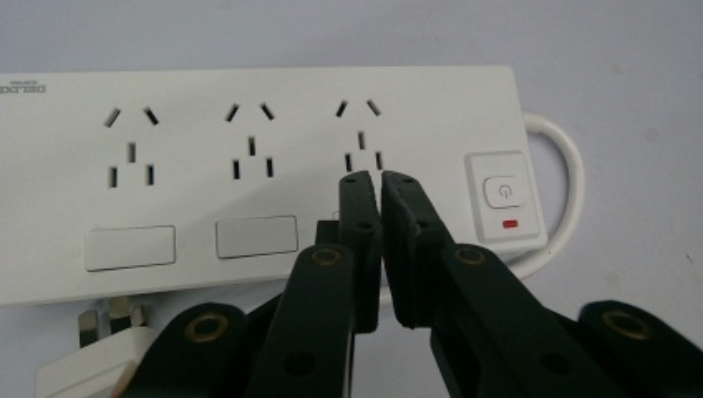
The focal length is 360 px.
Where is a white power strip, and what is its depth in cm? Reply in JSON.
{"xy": [171, 169], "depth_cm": 13.3}
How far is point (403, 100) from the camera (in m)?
0.151
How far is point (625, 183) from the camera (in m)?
0.184
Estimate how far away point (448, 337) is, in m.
0.072
